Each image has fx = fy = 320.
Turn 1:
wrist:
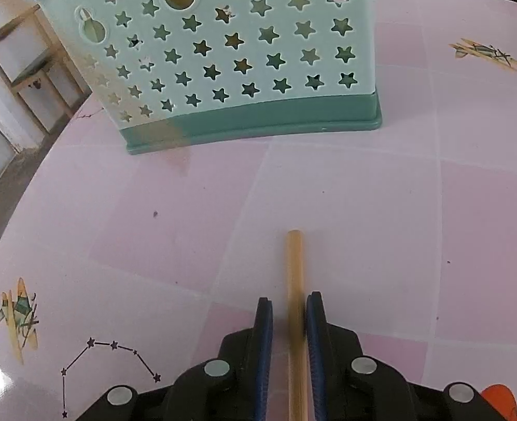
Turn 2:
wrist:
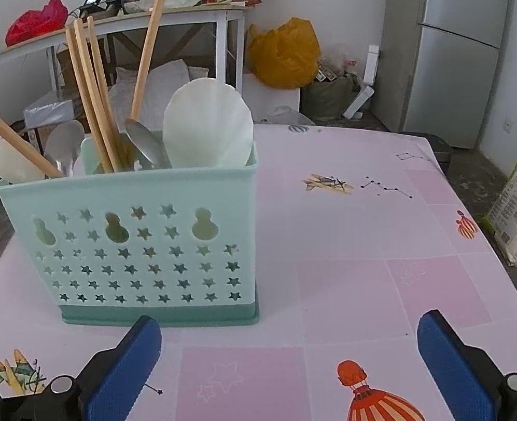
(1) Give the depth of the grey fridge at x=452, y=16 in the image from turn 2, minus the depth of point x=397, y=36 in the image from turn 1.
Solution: 1051 millimetres
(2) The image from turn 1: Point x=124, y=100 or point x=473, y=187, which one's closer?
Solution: point x=473, y=187
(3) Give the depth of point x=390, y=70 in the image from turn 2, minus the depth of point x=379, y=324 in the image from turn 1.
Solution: 1697 millimetres
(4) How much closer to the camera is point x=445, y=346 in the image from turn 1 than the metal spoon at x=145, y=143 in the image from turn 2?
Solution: 96 millimetres
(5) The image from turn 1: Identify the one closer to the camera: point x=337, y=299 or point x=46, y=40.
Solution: point x=337, y=299
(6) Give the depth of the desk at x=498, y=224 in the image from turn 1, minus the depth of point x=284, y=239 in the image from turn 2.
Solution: -220 millimetres
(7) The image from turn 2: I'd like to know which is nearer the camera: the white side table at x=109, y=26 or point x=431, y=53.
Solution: the white side table at x=109, y=26
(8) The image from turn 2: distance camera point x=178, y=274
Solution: around 218 millimetres
